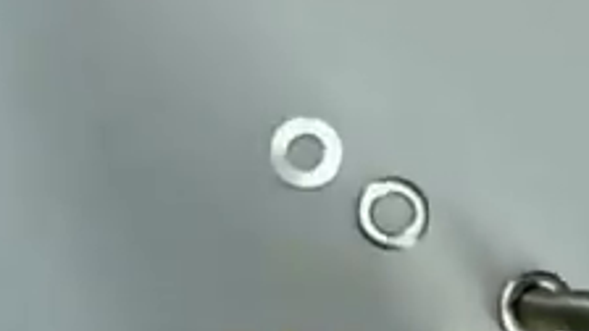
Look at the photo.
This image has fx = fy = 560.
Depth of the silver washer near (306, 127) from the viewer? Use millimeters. Approx. 154 mm.
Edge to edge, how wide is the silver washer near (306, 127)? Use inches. Approx. 0.7 in.
